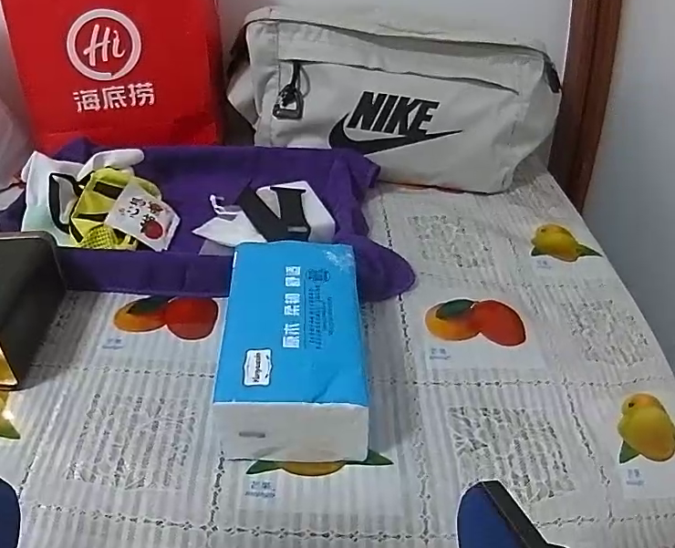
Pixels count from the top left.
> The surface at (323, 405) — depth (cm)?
The camera is 30.0 cm from the surface at (323, 405).
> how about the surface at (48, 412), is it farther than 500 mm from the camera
No.
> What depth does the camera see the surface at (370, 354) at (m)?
Roughly 0.406 m from the viewpoint.
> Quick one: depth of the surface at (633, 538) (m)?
Around 0.288 m.
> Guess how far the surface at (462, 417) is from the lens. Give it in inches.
The depth is 14.3 in.
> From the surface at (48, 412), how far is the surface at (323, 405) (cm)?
I get 19.7 cm.
